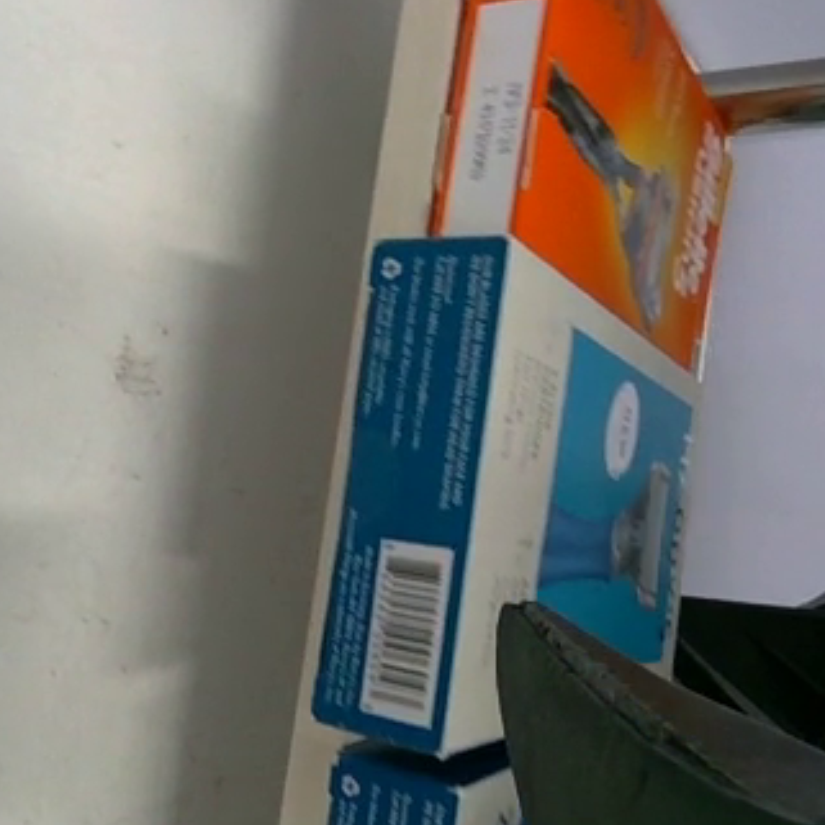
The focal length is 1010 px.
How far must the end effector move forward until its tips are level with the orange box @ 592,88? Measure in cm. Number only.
17
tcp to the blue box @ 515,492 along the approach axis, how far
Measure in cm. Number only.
7
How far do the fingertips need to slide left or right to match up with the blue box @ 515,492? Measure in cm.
right 6
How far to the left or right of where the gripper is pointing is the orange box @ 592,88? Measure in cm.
right 9
